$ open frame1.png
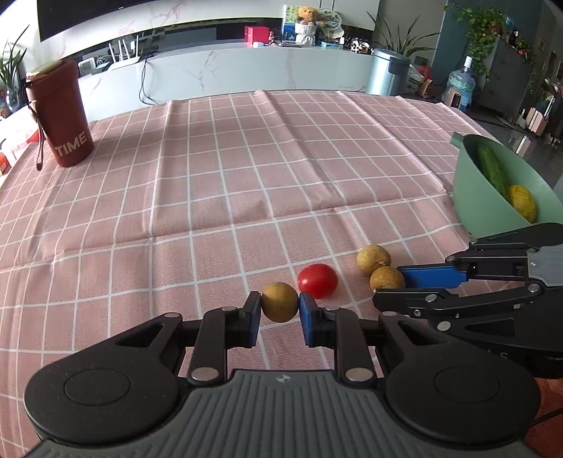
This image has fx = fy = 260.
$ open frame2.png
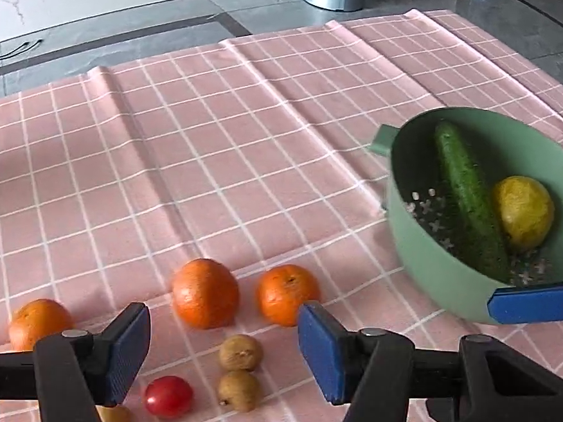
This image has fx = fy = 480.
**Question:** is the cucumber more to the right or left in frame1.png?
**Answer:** Right

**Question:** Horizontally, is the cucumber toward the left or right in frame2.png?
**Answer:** Right

